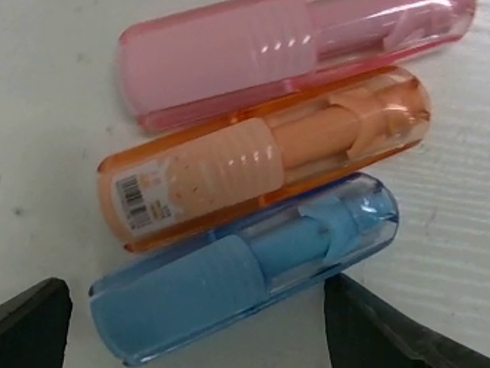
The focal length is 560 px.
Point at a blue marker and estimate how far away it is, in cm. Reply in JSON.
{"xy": [199, 286], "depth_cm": 13.6}
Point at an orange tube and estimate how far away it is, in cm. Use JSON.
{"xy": [182, 184], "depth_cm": 14.0}
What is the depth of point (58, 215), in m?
0.161
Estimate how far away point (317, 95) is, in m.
0.135
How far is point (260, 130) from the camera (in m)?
0.134
